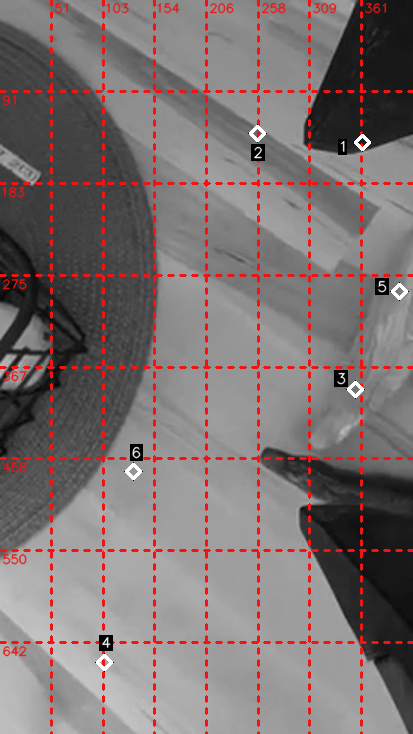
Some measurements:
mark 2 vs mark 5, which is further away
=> mark 2
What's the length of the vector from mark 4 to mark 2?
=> 30.6 cm
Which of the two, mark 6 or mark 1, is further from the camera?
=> mark 6
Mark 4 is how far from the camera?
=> 32.6 cm
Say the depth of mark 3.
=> 28.8 cm
